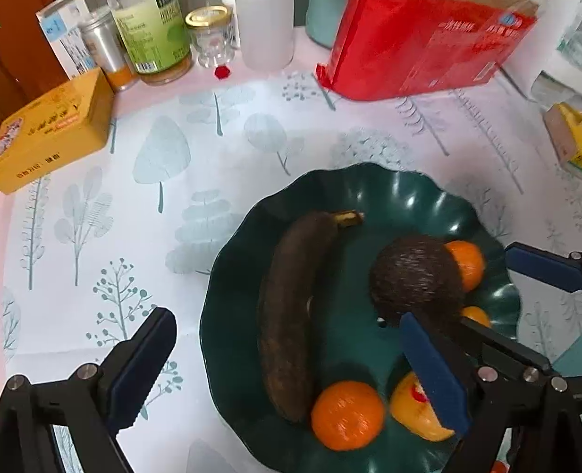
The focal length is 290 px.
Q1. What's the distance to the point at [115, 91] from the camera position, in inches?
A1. Roughly 11.2 inches.

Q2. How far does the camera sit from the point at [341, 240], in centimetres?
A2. 21.5 centimetres.

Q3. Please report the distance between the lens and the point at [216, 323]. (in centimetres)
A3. Estimated at 17.3 centimetres.

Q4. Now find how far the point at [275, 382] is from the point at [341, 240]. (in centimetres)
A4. Somewhere around 11.1 centimetres.

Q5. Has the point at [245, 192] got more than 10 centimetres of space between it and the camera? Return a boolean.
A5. True

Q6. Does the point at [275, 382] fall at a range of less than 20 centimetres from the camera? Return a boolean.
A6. True

